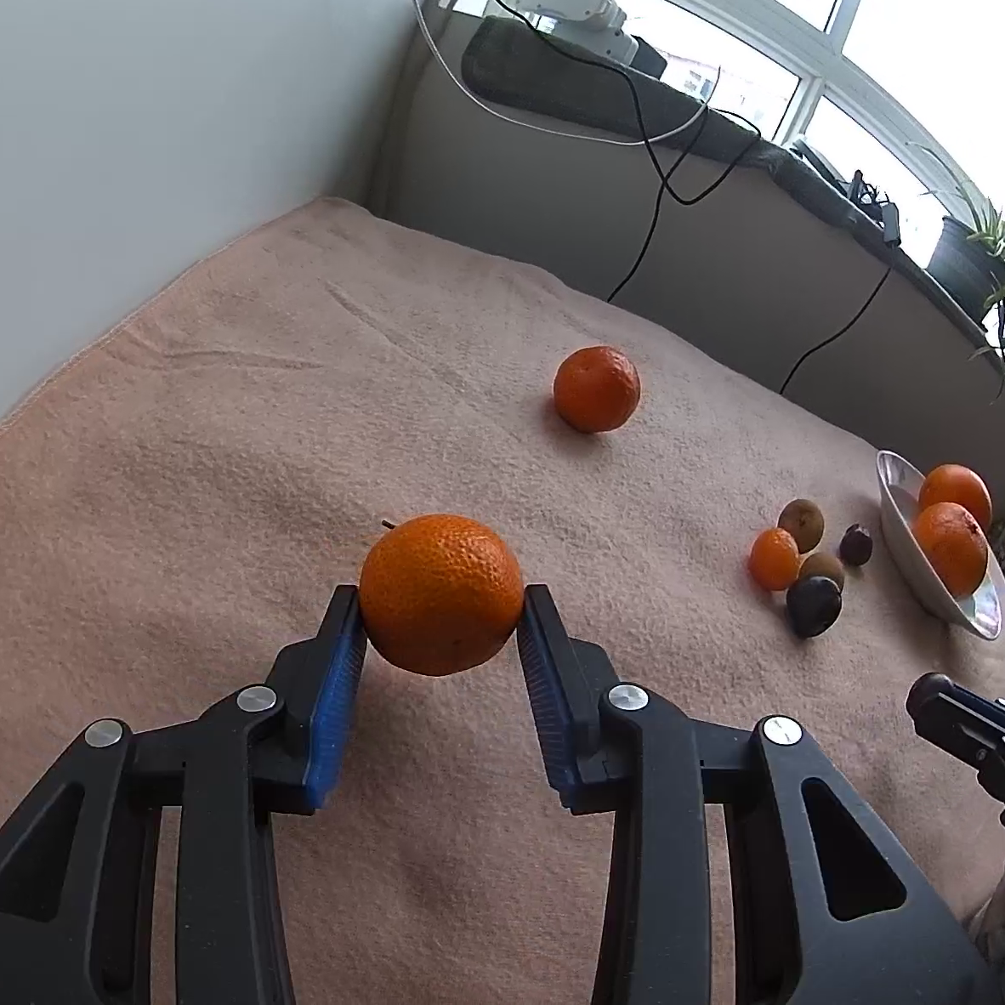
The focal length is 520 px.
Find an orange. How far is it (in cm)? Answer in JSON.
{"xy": [442, 593], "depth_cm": 10.1}
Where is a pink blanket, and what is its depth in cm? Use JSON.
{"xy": [198, 496], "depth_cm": 14.8}
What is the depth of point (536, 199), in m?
0.452
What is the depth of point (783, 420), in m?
0.340
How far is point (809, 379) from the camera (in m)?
0.496
